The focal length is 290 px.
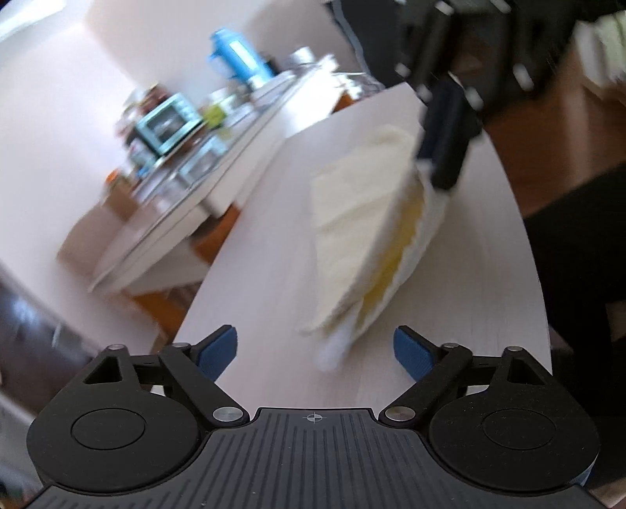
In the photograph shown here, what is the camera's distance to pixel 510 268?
15.0 centimetres

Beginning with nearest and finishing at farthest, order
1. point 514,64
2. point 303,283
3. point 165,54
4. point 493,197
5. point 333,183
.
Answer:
point 514,64
point 493,197
point 303,283
point 333,183
point 165,54

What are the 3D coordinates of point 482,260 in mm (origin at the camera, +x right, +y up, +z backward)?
(110, -1, -167)

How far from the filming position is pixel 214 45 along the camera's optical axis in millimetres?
869

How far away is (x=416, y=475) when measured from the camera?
38 millimetres

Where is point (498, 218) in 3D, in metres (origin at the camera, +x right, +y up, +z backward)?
(0.131, 0.028, -0.176)

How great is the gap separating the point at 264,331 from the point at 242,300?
0.217ft

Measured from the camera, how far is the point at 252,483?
1.49 inches

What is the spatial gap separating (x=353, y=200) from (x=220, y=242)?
0.861ft

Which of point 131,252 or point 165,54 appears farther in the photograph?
point 165,54

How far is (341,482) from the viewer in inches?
1.53

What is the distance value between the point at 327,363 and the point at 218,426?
135 millimetres

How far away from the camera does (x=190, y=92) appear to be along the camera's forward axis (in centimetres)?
160.9

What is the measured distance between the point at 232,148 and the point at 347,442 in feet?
1.623

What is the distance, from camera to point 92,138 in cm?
137.9

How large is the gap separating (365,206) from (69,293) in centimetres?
173.3

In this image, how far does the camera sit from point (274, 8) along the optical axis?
43.06 inches

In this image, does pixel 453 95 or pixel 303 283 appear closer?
pixel 453 95

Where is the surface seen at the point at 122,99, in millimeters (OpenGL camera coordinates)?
(-1347, 1122, -1515)

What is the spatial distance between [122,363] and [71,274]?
1756mm

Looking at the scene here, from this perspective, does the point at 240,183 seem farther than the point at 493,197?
Yes

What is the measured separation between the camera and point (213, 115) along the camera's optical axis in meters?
1.036

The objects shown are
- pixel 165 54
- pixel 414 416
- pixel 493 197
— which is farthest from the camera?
pixel 165 54
